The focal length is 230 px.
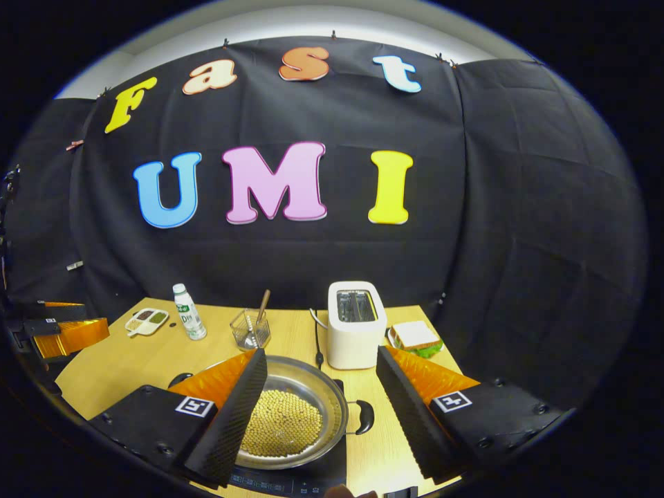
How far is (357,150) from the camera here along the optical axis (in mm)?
733

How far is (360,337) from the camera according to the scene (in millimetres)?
430

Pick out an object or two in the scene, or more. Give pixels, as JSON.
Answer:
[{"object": "black induction cooktop", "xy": [290, 481]}]

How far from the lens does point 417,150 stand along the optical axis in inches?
29.21

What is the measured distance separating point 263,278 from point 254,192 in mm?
382

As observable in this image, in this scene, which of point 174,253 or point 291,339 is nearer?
point 291,339

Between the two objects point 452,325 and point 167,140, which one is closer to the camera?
point 167,140

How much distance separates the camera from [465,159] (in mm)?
762

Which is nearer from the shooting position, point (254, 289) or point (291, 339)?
point (291, 339)

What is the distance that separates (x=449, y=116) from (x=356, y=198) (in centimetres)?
62.0

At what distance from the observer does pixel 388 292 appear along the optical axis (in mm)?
922

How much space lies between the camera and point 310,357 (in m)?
0.521

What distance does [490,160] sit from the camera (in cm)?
64.4

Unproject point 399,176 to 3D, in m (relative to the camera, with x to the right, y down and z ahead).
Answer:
(0.257, -0.308, 0.772)

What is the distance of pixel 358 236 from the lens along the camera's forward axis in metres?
0.835

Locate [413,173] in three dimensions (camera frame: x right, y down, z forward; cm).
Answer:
(31.8, -33.0, 77.1)

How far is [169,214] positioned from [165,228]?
0.074 metres

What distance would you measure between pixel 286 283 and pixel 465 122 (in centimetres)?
112.7
